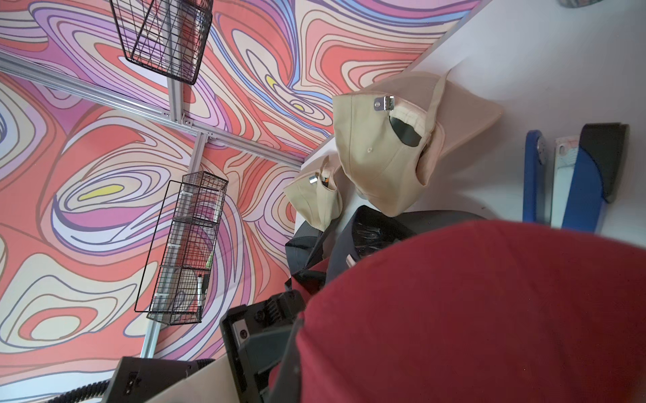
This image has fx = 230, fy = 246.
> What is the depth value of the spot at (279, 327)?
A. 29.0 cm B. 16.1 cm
B
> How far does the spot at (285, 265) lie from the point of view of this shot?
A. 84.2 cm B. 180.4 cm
A
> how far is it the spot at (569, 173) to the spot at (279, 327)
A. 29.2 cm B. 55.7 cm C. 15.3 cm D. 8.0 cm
A
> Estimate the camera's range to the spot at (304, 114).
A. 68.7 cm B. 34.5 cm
A
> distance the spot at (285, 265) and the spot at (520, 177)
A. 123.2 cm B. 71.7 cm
B
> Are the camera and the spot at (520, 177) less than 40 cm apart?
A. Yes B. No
A
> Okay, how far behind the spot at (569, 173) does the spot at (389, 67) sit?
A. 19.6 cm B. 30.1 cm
B
